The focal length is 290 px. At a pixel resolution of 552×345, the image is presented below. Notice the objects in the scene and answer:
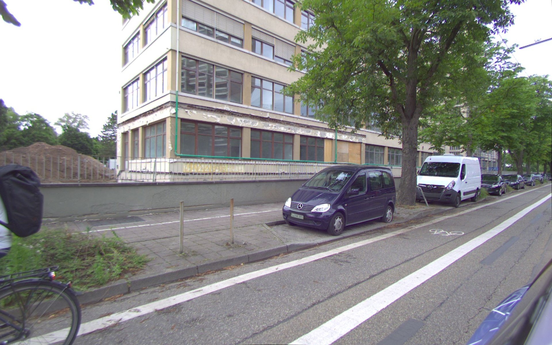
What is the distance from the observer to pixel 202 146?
87.4ft

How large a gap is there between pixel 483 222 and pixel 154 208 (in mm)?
10095

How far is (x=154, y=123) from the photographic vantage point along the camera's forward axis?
831 inches

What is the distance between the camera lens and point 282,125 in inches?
989

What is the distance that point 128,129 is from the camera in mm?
25452

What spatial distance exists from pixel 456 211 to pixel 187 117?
15965mm

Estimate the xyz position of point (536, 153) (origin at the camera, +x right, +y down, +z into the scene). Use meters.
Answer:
(36.03, -2.11, 38.89)

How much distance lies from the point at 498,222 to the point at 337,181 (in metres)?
5.08

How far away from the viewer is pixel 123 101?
27183 mm

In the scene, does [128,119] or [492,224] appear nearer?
[492,224]

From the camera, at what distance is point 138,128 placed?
2355cm

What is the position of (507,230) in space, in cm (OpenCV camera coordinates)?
(618, 155, 752)

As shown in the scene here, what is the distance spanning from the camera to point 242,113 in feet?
72.9

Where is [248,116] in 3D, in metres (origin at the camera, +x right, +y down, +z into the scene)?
(-1.87, -4.00, 22.71)

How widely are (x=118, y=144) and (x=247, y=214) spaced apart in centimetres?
2364

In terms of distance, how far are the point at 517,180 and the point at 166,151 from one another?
31094mm

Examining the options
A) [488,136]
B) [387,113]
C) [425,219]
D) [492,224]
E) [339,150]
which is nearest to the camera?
[492,224]

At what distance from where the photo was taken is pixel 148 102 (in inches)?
836

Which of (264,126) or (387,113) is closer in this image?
(387,113)

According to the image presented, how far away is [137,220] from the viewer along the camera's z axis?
25.5 ft

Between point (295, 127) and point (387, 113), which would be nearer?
point (387, 113)

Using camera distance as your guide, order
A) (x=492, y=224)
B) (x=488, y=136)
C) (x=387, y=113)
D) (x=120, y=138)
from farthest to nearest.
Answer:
(x=120, y=138) → (x=488, y=136) → (x=387, y=113) → (x=492, y=224)

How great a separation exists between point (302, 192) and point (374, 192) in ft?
7.22
